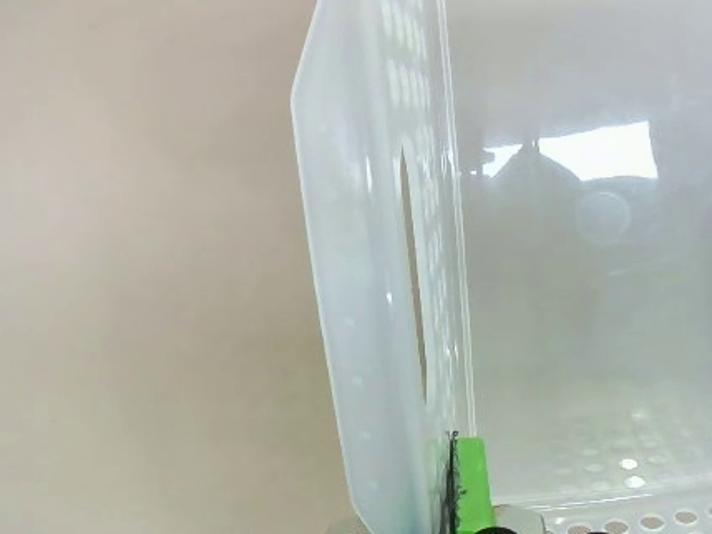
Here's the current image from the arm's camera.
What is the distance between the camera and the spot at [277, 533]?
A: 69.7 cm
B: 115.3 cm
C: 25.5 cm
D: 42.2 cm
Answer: C
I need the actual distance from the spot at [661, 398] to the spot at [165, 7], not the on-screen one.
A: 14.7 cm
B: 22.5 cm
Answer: B
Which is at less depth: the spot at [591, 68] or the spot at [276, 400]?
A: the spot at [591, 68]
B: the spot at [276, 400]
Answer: A
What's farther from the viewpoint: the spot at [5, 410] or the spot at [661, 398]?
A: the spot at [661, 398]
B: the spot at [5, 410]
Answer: B
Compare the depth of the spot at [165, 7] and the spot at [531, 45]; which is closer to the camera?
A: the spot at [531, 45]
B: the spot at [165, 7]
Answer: A
